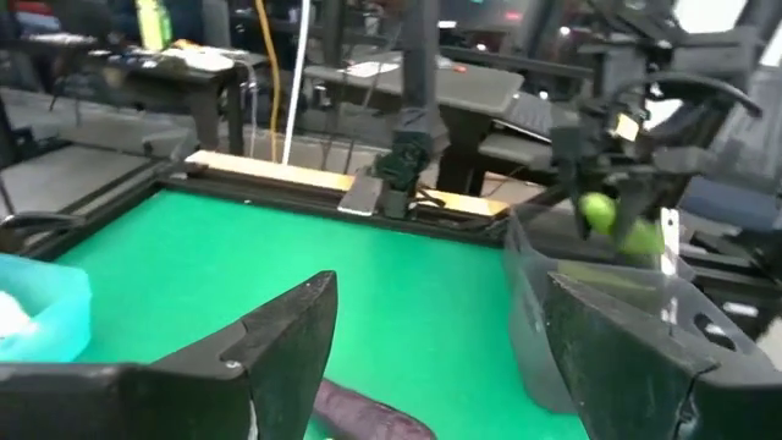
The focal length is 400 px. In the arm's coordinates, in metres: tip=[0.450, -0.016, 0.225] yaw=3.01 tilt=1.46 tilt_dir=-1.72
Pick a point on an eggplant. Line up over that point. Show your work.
Eggplant: at (357, 419)
Where the gripper would land: below the image
Error right in the image ≈ -0.009 m
Error up in the image ≈ 0.103 m
Image right, in the arm's axes = (cos(yaw), sin(yaw)) = (cos(3.01), sin(3.01)) = (-0.991, 0.131)
Image up, in the arm's axes = (-sin(yaw), cos(yaw)) = (-0.131, -0.991)
Move = error right * image right + error up * image up = -0.009 * (-0.991, 0.131) + 0.103 * (-0.131, -0.991) = (-0.005, -0.103) m
Goal = tip + move = (0.450, -0.016) + (-0.005, -0.103) = (0.445, -0.119) m
Distance to move = sqrt((-0.005)^2 + (-0.103)^2) = 0.103 m
Already lined up (within 0.02 m)? 0.103 >= 0.02, so no
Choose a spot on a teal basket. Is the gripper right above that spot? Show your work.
Teal basket: at (47, 286)
Where the gripper would land: below the image
Error right in the image ≈ -0.288 m
Error up in the image ≈ 0.187 m
Image right, in the arm's axes = (cos(yaw), sin(yaw)) = (cos(3.01), sin(3.01)) = (-0.991, 0.131)
Image up, in the arm's axes = (-sin(yaw), cos(yaw)) = (-0.131, -0.991)
Move = error right * image right + error up * image up = -0.288 * (-0.991, 0.131) + 0.187 * (-0.131, -0.991) = (0.261, -0.223) m
Goal = tip + move = (0.450, -0.016) + (0.261, -0.223) = (0.711, -0.239) m
Distance to move = sqrt(0.261^2 + (-0.223)^2) = 0.343 m
Lined up (within 0.02 m)? 0.343 >= 0.02, so no
